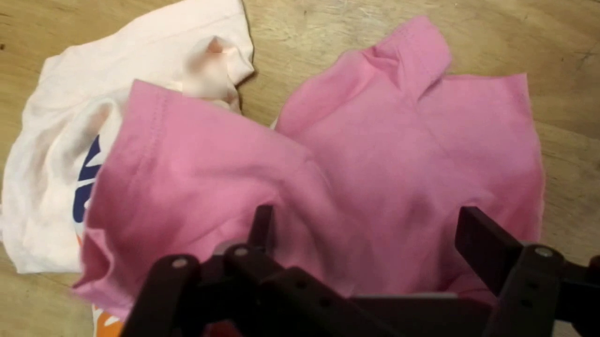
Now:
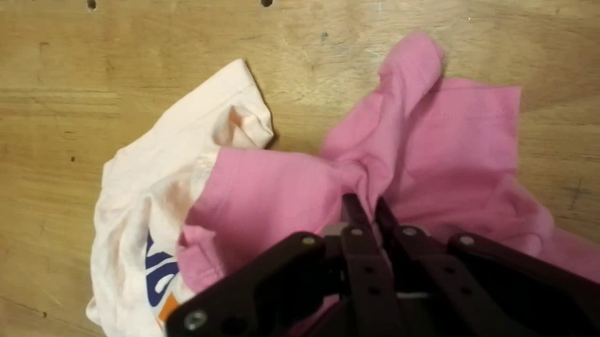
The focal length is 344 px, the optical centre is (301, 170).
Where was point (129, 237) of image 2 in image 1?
[64, 142]
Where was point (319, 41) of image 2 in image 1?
out of view
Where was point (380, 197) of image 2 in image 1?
moved
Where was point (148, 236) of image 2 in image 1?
[94, 143]
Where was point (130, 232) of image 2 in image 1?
[67, 137]
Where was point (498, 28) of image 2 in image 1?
[477, 19]
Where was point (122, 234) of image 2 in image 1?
[56, 138]
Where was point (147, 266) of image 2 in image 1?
[81, 177]
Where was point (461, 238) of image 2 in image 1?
on the gripper
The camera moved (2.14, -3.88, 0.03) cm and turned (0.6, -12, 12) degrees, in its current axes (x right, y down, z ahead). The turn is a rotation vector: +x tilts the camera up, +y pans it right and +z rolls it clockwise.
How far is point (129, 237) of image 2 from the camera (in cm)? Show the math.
Match in image 1: (64, 142)
Lens distortion: small
Corrected for the turn = (64, 142) rotated by (-0.6, 12, -12) degrees = (157, 186)
Disparity in y = 186 − 237 = -51 px
Pixels from centre = 186 − 170 = 16 px
Depth = (focal length × move down − pixels from centre × move ahead) / disparity = (344 × (-3.88) − 16 × 0.03) / (-51) = (-1334.72 − 0.48) / (-51) = -1335.2 / (-51) = 26.2 cm
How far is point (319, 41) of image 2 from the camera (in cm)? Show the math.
Match in image 1: out of view, so can't triangulate
Estimated depth ≈ 22.6 cm
